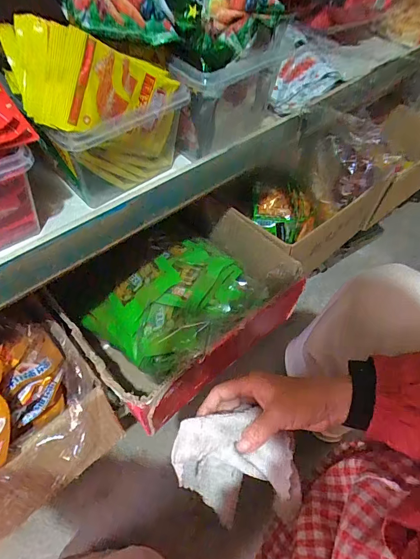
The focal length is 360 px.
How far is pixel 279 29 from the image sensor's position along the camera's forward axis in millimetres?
409

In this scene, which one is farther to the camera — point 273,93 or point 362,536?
point 273,93

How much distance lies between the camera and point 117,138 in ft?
1.132

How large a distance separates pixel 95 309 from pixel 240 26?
1.413 ft

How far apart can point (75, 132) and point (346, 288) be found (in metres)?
0.359

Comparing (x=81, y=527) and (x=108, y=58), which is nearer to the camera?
(x=108, y=58)

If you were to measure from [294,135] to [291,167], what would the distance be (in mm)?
120

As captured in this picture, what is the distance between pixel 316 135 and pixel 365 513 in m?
0.511

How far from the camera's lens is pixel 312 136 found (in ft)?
1.908

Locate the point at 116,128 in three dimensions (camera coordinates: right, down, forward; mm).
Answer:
(-88, -143, 337)

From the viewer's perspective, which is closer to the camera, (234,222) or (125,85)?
(125,85)

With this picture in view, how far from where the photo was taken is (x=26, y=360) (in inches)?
18.80

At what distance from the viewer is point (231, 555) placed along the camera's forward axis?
629 millimetres

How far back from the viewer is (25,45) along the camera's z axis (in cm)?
30.0

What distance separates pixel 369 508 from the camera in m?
0.323

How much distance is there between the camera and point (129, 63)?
0.317 metres

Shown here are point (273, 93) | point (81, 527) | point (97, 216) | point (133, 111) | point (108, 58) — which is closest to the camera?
point (108, 58)

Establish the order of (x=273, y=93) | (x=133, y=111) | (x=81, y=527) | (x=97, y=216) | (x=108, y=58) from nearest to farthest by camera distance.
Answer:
(x=108, y=58), (x=133, y=111), (x=97, y=216), (x=273, y=93), (x=81, y=527)

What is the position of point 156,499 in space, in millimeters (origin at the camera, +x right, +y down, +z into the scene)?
(-100, 408, 666)

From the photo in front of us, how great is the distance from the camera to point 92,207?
1.346ft

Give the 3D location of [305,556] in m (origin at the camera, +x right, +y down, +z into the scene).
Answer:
(0.088, 0.255, 0.334)

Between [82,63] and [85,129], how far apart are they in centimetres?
5.2

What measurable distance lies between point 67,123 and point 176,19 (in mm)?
151
